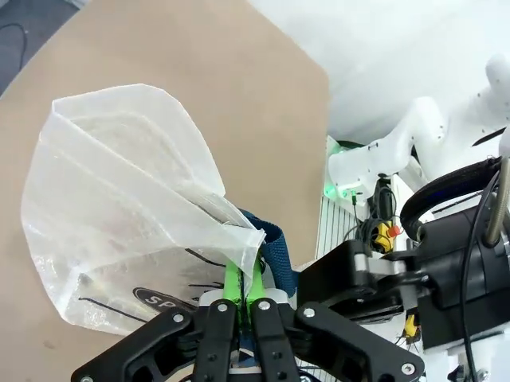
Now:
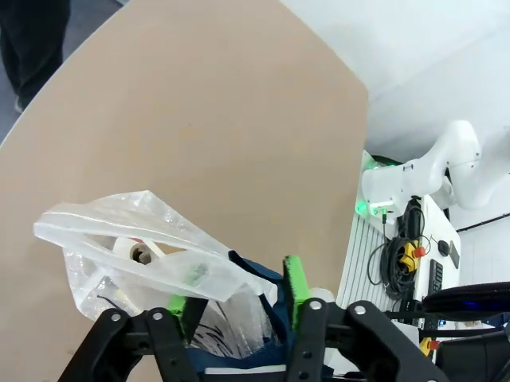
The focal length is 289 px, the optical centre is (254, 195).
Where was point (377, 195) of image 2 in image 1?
[344, 177]
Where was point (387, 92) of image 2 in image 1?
[349, 80]
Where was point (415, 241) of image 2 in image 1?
[388, 221]
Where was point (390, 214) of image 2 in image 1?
[359, 196]
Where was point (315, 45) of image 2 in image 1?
[271, 34]
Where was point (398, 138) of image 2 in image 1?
[364, 125]
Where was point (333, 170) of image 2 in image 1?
[296, 151]
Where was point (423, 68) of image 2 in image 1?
[384, 53]
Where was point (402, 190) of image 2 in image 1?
[369, 170]
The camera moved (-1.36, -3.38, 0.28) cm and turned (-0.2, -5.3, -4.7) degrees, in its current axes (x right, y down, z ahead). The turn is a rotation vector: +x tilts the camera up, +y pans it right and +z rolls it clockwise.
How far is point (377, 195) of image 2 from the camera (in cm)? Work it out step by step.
In image 1: (344, 177)
Lens distortion: too large to triangulate
Estimated depth: about 85.9 cm
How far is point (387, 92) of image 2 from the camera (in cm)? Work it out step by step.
In image 1: (349, 80)
Lens distortion: too large to triangulate
Estimated depth: about 142.5 cm
